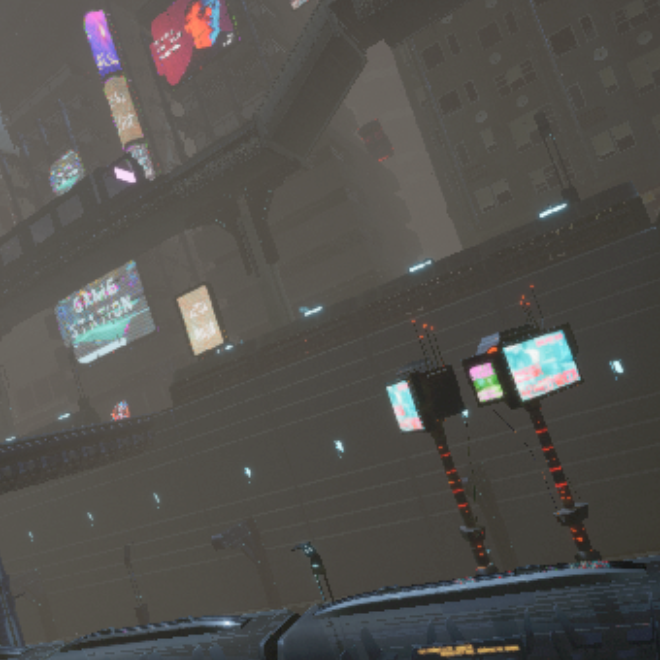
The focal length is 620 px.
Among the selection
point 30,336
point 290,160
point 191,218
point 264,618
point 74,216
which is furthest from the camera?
point 30,336

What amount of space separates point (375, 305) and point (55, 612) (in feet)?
98.1

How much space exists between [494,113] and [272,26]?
56.9ft

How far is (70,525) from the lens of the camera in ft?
123

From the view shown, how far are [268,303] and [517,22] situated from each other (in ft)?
69.3

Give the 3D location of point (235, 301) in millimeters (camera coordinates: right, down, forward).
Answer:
(-7317, -2010, 46552)

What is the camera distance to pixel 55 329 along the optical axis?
51564mm

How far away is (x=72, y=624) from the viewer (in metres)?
37.7

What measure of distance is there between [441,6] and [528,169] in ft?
34.0

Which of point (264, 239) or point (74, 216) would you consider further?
point (74, 216)

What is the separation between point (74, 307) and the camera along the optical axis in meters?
50.4

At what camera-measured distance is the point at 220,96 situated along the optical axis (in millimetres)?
46553

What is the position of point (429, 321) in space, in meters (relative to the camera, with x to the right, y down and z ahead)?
(4.21, -0.26, 29.24)

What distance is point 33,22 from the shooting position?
52.0 m

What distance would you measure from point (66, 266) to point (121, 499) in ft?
50.6

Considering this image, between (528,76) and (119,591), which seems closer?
(119,591)

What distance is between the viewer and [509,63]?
39274 millimetres

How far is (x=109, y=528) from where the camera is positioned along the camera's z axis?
36414mm

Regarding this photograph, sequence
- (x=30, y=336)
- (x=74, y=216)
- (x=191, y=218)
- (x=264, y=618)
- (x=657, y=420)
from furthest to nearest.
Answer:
(x=30, y=336), (x=74, y=216), (x=191, y=218), (x=264, y=618), (x=657, y=420)

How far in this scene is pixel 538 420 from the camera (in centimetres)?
1620

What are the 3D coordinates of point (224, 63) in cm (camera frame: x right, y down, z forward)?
(-756, -1803, 4368)

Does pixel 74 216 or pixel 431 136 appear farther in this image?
pixel 74 216

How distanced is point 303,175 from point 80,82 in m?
23.9
